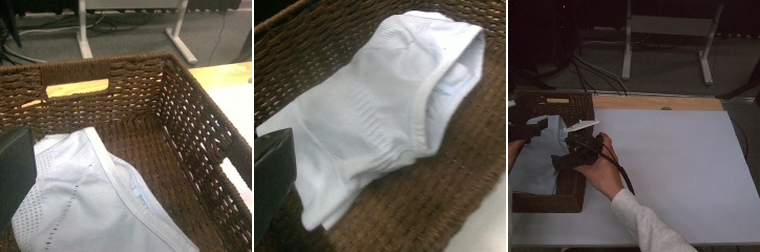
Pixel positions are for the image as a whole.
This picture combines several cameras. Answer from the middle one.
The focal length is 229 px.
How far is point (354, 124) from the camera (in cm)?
22.4
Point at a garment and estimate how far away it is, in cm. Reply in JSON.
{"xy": [383, 115], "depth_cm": 22.0}
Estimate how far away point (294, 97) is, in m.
0.314
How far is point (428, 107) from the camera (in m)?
0.231
